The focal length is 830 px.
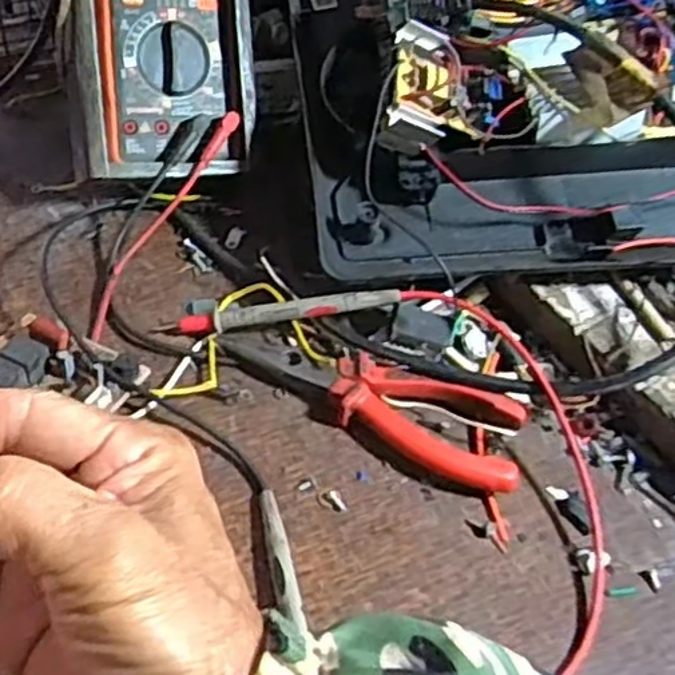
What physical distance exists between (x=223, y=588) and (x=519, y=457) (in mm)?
220

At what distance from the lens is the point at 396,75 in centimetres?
43.9

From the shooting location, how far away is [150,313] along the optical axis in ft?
1.445

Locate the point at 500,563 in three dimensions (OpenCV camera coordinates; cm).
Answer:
(6.6, 9.2, 38.3)

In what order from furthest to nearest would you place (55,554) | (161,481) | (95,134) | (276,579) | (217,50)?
(217,50), (95,134), (276,579), (161,481), (55,554)

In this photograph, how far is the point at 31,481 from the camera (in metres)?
0.213

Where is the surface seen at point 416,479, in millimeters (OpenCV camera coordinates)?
(34, 63, 405)

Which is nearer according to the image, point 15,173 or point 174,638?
point 174,638

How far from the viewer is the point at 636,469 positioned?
42.5cm

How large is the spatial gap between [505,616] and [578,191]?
0.766ft

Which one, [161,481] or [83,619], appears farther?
[161,481]

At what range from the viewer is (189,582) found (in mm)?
228

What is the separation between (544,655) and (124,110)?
0.337 meters

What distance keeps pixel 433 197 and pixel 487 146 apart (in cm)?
4.1

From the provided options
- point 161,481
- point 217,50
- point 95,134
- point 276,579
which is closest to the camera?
point 161,481

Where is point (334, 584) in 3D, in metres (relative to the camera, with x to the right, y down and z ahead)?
(-0.003, 0.100, 0.364)

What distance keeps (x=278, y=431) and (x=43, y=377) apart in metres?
0.116

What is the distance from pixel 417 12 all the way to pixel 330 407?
0.712 ft

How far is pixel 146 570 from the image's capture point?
219 millimetres

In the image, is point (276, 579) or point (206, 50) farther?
point (206, 50)

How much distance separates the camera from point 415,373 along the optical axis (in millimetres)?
422

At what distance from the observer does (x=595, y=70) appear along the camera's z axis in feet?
1.420

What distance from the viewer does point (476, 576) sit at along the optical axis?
14.89 inches
